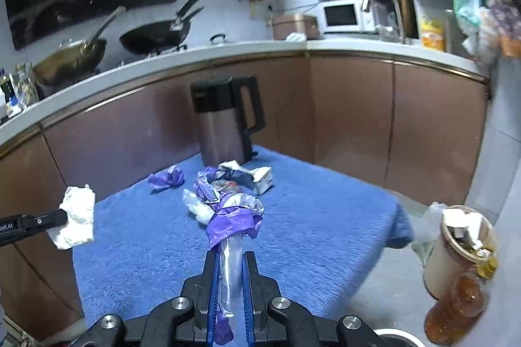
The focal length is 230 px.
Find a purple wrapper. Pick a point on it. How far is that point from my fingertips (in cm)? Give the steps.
Where the fingertips would meet: pixel (231, 263), depth ≈ 12.9 cm
Purple wrapper: pixel (172, 177), depth ≈ 58.0 cm
Ahead = object depth - fingertip depth = 58.0 - 12.9 = 45.1 cm
Right of the fingertips ≈ -14.9 cm
Down from the fingertips ≈ -9.4 cm
Distance = √(ahead² + right² + down²) = √(45.1² + (-14.9)² + (-9.4)²) = 48.4 cm
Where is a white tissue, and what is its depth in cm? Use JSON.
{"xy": [78, 200], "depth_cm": 22.9}
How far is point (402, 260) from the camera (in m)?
0.74
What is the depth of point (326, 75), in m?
0.95
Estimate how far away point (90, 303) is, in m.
0.32
